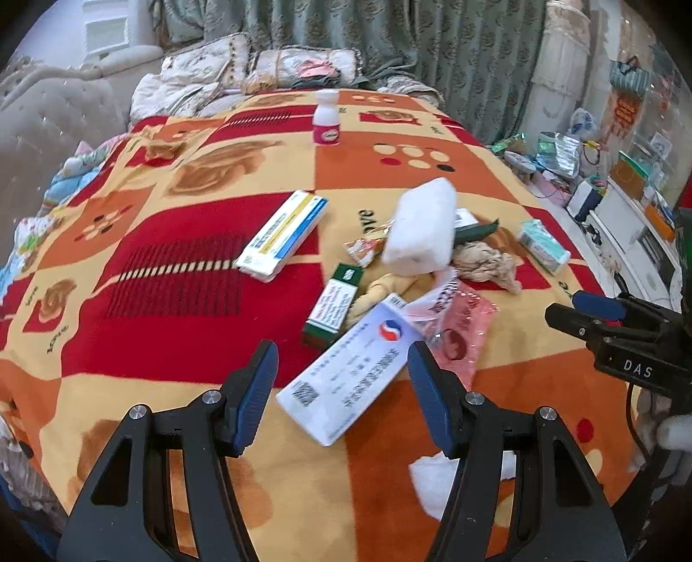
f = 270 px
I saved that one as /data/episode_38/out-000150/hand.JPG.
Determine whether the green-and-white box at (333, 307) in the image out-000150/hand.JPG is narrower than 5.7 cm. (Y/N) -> Y
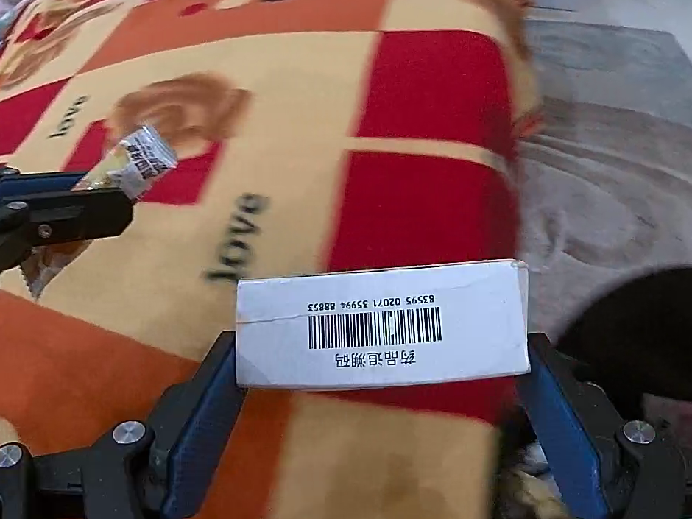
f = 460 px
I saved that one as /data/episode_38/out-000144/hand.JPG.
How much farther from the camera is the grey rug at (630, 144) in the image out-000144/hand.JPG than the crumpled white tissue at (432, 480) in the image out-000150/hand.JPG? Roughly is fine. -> 75 cm
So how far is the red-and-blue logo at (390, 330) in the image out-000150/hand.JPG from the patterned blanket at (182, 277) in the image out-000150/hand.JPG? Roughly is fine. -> around 20 cm
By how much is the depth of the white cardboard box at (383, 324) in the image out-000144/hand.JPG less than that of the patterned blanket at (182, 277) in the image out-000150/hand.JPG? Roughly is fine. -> 14 cm
